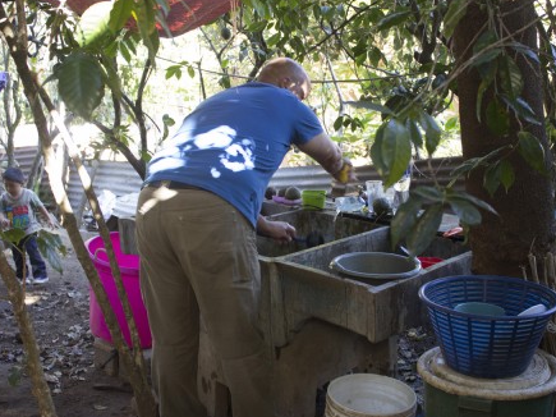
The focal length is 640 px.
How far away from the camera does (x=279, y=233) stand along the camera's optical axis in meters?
3.00

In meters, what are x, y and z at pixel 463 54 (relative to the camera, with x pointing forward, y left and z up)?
(2.09, -0.62, 0.51)

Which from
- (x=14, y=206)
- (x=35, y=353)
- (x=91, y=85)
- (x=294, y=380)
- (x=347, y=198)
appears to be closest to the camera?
(x=91, y=85)

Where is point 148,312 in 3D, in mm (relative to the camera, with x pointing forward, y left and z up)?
(2816, 561, -453)

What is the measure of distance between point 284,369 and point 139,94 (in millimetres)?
1921

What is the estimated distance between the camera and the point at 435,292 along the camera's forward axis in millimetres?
2198

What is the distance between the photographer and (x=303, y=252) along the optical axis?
9.56 ft

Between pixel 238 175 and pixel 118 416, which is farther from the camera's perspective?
pixel 118 416

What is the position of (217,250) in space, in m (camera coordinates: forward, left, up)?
(2.47, 0.23, -0.16)

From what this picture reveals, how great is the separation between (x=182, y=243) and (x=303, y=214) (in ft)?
4.63

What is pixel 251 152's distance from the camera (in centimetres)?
259

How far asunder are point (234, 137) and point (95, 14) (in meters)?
1.21

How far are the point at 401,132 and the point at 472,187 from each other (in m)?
1.19

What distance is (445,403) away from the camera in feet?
6.81

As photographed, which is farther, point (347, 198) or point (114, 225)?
point (114, 225)

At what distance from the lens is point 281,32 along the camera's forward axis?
4.08 meters

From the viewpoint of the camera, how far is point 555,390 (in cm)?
201

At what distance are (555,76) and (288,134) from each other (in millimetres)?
1113

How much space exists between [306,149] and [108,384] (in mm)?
1861

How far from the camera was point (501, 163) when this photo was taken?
193 centimetres

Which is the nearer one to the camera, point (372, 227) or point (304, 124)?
point (304, 124)

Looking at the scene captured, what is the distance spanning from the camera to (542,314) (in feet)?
6.16

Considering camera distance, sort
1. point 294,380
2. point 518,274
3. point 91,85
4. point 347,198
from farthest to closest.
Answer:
point 347,198, point 294,380, point 518,274, point 91,85
